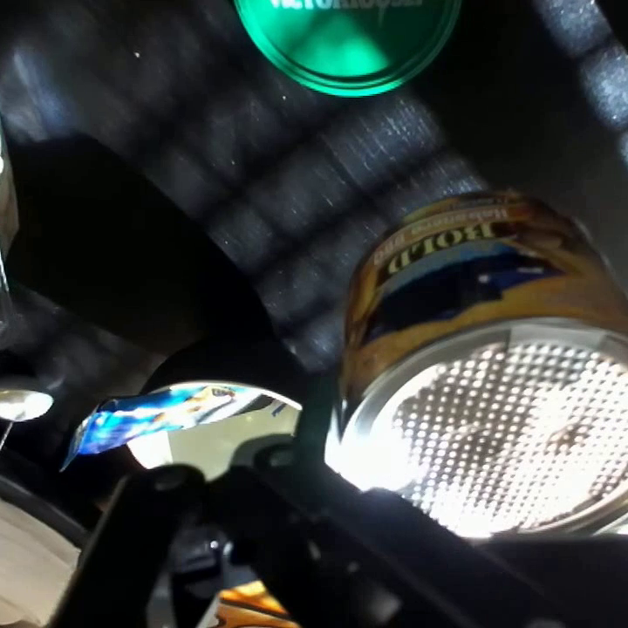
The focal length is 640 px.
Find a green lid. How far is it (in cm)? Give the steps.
Location: (356, 43)
Opposite edges: (258, 48), (441, 48)
Apparent span = 441 - 258 = 183 px
True span ≈ 7.4 cm
Distance = focal length · true span / apparent span = 640 · 7.4 / 183 = 25.9 cm
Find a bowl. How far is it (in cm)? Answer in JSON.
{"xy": [229, 444], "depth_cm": 39.7}
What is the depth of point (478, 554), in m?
0.084
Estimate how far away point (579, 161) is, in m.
0.305
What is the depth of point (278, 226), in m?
0.330
